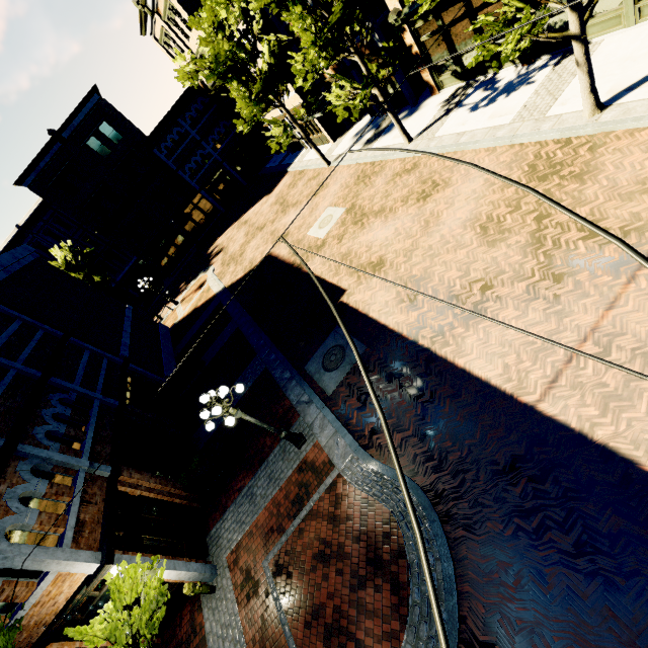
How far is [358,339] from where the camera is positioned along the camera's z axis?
11.2m

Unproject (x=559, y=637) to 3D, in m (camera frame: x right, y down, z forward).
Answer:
(3.55, 4.73, 4.89)

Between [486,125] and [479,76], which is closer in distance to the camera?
[486,125]

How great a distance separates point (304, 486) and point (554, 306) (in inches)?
314

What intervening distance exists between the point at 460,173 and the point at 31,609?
17.9 m

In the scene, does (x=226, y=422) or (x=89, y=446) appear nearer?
(x=226, y=422)

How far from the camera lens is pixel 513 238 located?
9.22 meters

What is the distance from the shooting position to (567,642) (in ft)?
15.8

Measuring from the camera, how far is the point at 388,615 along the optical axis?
21.1ft

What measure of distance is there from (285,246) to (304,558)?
16173 mm

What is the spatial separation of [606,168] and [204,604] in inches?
644

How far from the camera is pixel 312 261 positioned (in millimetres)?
16609

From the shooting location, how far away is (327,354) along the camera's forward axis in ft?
39.0

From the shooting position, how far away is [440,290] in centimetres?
998

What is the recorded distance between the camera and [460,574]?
606cm

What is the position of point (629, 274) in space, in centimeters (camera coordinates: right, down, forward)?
(643, -103, 682)

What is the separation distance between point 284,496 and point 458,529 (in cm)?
508

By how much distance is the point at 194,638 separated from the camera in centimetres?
903

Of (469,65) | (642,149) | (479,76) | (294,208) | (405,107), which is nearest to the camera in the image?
(642,149)

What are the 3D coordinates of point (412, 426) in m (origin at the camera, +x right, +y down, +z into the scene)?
(2.25, 2.61, 8.22)

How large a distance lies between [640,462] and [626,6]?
1357cm

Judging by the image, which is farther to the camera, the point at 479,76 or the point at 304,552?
the point at 479,76

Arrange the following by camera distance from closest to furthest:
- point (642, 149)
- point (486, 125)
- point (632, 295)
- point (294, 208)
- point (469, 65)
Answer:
1. point (632, 295)
2. point (642, 149)
3. point (469, 65)
4. point (486, 125)
5. point (294, 208)
